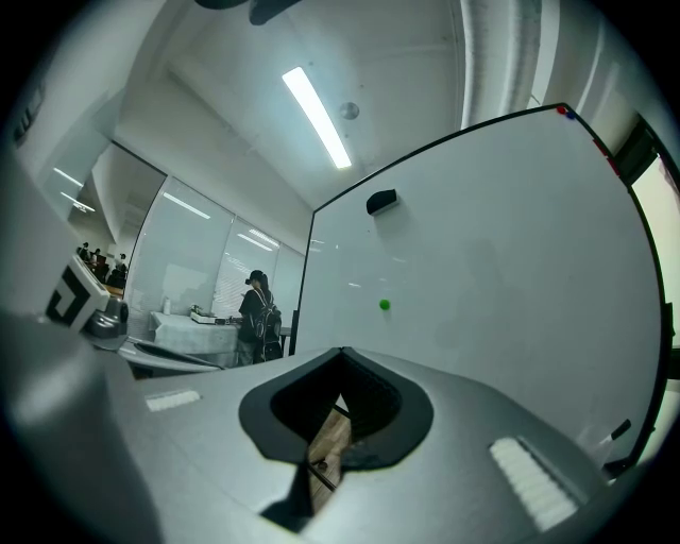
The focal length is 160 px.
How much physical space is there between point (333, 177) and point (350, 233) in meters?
2.291

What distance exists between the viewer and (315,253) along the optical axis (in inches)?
30.97

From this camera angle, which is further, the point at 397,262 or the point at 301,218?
the point at 301,218

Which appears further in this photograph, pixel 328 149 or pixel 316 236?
pixel 328 149

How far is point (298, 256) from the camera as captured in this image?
3469mm

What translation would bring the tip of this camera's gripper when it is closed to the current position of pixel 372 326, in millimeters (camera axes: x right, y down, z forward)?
(95, 117, 345)

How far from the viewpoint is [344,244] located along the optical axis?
63.4 centimetres

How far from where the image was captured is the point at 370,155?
1.912 meters

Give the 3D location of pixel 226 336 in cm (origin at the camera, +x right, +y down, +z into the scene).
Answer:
(-130.0, 76.0, 149.9)

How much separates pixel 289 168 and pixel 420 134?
1.995m

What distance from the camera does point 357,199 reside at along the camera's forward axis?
0.644 meters

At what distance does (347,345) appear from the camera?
49.7 cm

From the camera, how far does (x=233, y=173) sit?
6.297ft

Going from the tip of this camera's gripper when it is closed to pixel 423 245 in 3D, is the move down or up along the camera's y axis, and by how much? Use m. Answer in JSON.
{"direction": "up", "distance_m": 0.113}

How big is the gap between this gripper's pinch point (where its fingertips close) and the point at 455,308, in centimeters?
32.4

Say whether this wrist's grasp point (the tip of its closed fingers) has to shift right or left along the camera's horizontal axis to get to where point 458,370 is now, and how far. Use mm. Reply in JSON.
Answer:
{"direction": "right", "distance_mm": 251}

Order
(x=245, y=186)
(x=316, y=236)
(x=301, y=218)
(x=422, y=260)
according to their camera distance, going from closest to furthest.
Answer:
(x=422, y=260)
(x=316, y=236)
(x=245, y=186)
(x=301, y=218)

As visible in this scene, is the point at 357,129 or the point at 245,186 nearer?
the point at 357,129

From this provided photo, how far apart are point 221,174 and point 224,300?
1807 millimetres

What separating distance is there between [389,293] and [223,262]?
2420 mm

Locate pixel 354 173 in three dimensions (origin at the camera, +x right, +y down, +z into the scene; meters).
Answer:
(0.185, -1.489, 2.294)

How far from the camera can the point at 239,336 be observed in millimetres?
1589

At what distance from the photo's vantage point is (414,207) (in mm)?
437

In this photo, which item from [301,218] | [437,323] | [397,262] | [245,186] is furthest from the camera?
[301,218]

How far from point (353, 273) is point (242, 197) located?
251.2 centimetres

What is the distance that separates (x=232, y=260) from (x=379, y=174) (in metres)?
2.383

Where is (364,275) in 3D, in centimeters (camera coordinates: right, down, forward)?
(7.3, 2.3, 51.9)
